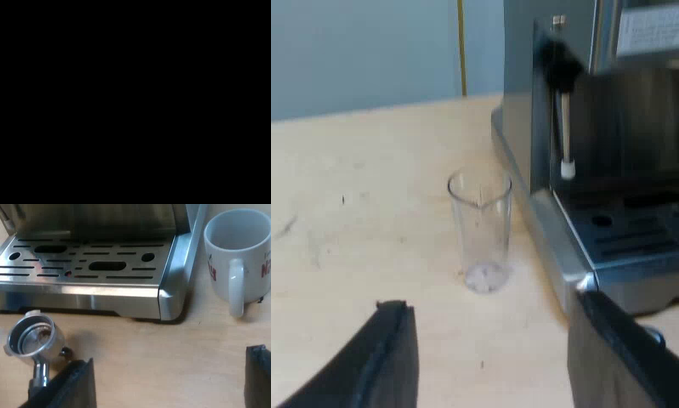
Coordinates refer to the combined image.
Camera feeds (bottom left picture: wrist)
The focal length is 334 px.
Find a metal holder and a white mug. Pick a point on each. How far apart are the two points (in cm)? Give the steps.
Metal holder: at (33, 338), depth ≈ 41.8 cm
White mug: at (239, 257), depth ≈ 38.3 cm
Difference across the image ≈ 26.6 cm
Depth difference = 41.8 − 38.3 = 3.5 cm
Total distance = √(difference across the image² + depth difference²) = √(26.6² + 3.5²) = 26.8 cm
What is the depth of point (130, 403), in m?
0.386
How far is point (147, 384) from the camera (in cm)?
39.8
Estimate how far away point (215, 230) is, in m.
0.430
